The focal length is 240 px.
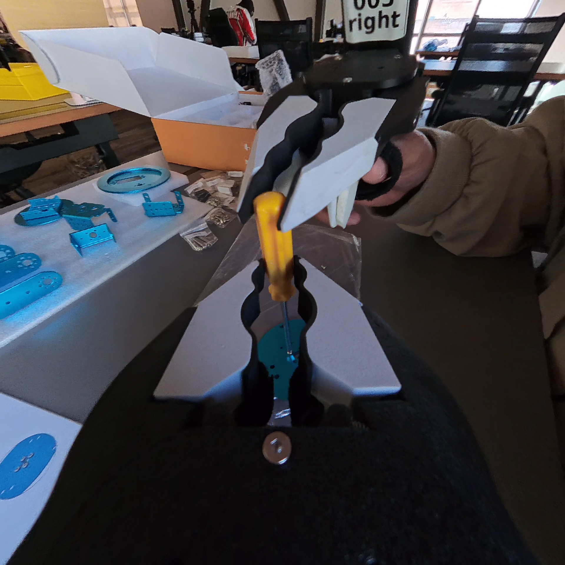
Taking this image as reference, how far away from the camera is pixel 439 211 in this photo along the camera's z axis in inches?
10.30

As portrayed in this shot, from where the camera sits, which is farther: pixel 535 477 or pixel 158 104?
pixel 158 104

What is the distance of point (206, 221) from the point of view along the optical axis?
1.194 feet

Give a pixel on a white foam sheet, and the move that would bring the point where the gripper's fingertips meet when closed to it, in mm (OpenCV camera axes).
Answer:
(91, 266), offset (-238, -6, 143)

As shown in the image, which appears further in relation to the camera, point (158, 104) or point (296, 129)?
point (158, 104)

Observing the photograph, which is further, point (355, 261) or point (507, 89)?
point (507, 89)

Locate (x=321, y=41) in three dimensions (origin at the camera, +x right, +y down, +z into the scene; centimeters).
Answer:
(37.8, -235.2, 231.5)

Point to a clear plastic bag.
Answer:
(330, 253)

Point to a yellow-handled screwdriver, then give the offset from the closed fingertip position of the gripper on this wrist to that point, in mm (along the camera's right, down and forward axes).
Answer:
[273,244], offset (-4, -5, -31)

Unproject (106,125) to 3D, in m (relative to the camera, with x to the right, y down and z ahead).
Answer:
(-0.741, -0.662, 1.001)

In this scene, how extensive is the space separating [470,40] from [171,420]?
238.9cm

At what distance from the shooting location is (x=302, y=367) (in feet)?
0.664

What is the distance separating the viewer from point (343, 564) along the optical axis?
0.037m

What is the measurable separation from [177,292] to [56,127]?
125.8cm

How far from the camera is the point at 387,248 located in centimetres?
32.1

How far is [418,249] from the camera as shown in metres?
0.321

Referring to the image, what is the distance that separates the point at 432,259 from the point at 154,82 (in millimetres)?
788

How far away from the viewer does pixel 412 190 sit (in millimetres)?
242

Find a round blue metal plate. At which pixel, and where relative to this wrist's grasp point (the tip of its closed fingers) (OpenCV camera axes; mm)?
(275, 351), offset (-7, 78, 64)

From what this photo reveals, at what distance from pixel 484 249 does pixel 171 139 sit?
1.901 feet

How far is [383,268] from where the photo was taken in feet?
0.969

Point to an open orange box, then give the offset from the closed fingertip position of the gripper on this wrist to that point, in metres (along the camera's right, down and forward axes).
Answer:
[202,143], offset (-0.158, -0.258, 0.313)
